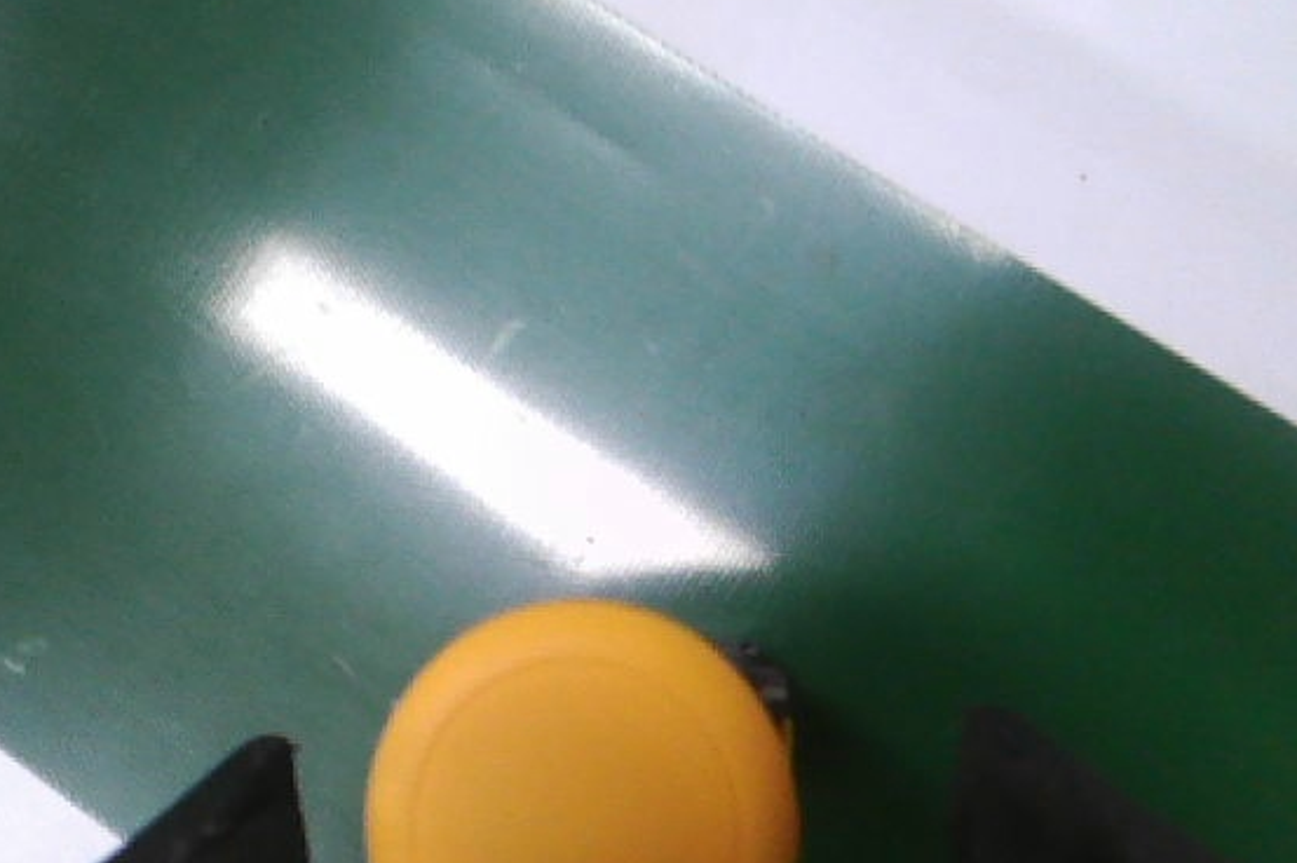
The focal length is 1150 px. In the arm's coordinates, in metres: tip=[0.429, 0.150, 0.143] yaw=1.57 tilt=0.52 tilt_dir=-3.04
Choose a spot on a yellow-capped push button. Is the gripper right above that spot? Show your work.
Yellow-capped push button: pixel (585, 828)
Where the gripper would land: (645, 815)
Offset right in the picture ≈ -0.005 m
Offset up in the picture ≈ 0.001 m
Picture right, in the arm's axes = (cos(yaw), sin(yaw)) = (cos(1.57), sin(1.57)) = (0.001, 1.000)
Picture up, in the arm's axes = (-sin(yaw), cos(yaw)) = (-1.000, 0.001)
Move = offset right · picture right + offset up · picture up = -0.005 · (0.001, 1.000) + 0.001 · (-1.000, 0.001) = (-0.001, -0.005) m
Goal = tip + move = (0.429, 0.150) + (-0.001, -0.005) = (0.428, 0.145) m
Distance to move = √((-0.001)² + (-0.005)²) = 0.005 m
Lined up (within 0.02 m)? 0.005 < 0.02, so yes
